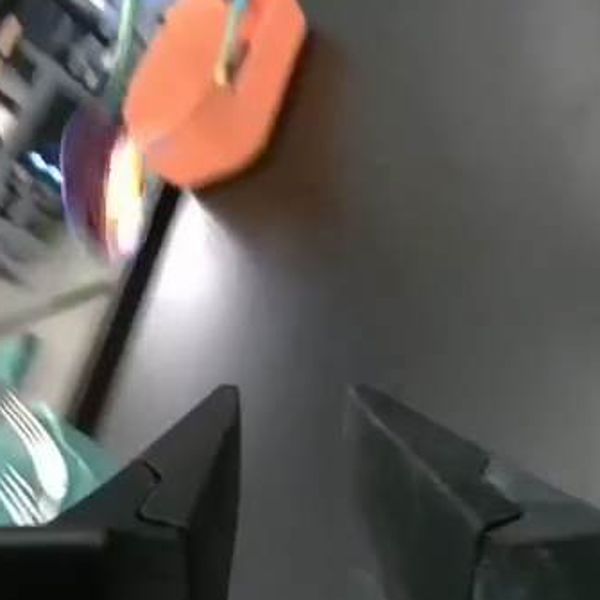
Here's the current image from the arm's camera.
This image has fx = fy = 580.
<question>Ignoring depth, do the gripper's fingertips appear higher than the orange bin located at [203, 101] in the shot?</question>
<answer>No.</answer>
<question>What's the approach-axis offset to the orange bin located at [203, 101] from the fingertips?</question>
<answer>36.6 cm.</answer>
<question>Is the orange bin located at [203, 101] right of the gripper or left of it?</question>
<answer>Left.</answer>
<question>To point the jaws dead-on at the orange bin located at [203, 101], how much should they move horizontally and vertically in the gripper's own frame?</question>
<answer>Left 3.8 cm, up 5.5 cm.</answer>
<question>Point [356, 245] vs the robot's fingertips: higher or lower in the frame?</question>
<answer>Higher.</answer>
